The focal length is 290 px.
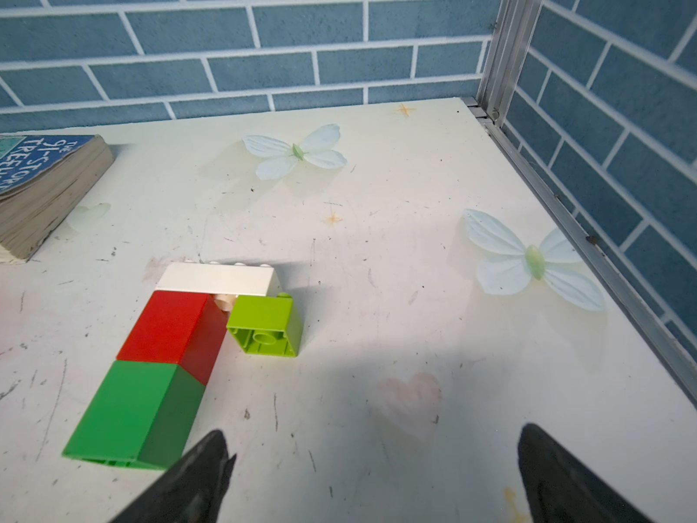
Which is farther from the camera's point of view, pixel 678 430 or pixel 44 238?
pixel 44 238

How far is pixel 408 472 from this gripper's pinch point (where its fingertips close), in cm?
6.8

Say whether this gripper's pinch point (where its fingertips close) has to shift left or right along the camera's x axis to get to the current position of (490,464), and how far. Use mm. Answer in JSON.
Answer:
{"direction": "right", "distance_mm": 65}

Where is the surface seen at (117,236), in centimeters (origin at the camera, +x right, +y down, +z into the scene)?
(-18.8, -1.9, 25.3)

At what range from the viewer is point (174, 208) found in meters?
0.272

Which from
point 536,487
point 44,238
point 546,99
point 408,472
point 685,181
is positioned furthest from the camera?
point 546,99

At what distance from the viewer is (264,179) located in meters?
0.295

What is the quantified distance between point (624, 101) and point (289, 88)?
1.163 feet

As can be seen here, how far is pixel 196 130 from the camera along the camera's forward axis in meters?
0.362

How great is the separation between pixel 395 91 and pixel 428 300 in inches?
12.03

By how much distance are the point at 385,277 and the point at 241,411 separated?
11.9 cm

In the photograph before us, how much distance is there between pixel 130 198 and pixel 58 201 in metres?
0.047

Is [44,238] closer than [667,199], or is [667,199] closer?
[667,199]

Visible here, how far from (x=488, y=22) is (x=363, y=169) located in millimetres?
239

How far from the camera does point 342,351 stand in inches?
7.07

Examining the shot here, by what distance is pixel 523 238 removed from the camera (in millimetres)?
235

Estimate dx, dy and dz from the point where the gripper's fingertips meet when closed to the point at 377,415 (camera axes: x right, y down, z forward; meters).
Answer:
(0.010, 0.024, 0.063)

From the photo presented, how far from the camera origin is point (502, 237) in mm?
236

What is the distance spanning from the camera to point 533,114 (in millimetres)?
352

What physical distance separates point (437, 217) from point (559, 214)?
11.4 cm

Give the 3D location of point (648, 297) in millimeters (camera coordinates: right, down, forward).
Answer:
(265, 30, 243)

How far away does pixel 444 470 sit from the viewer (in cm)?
14.0

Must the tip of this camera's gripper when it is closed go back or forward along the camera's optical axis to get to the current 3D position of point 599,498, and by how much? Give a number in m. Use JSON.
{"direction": "back", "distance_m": 0.033}

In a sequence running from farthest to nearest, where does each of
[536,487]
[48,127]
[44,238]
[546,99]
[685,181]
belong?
[48,127] → [546,99] → [44,238] → [685,181] → [536,487]

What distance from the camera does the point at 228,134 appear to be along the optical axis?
355mm

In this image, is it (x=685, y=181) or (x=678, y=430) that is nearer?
(x=678, y=430)

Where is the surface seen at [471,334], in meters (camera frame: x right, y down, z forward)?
(0.080, 0.044, 0.184)
